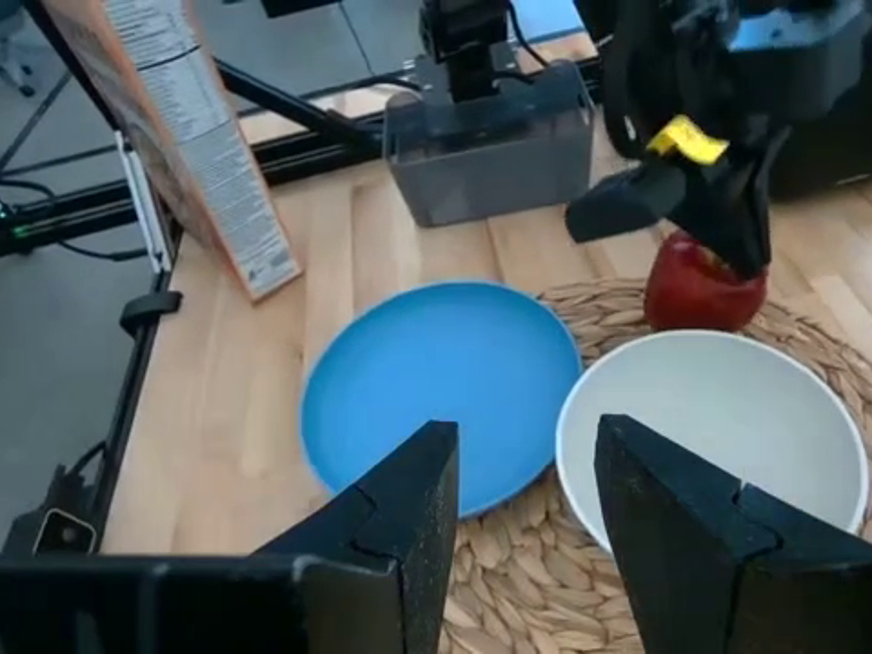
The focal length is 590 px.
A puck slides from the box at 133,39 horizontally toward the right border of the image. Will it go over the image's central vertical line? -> Yes
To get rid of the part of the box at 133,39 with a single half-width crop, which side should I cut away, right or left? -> Left
